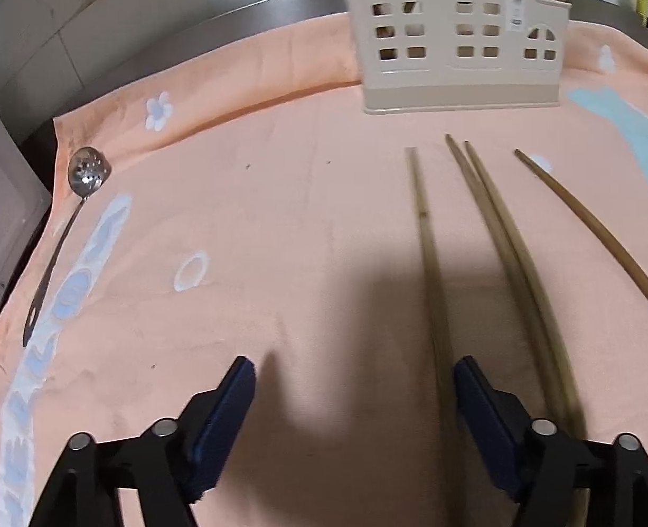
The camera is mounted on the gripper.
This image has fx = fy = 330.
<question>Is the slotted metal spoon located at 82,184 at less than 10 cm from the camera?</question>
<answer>No.</answer>
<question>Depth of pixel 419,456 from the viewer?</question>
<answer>Roughly 9.8 cm.</answer>
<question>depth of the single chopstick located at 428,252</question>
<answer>Roughly 15.2 cm.</answer>
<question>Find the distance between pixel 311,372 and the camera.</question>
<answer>Roughly 12.9 cm.</answer>
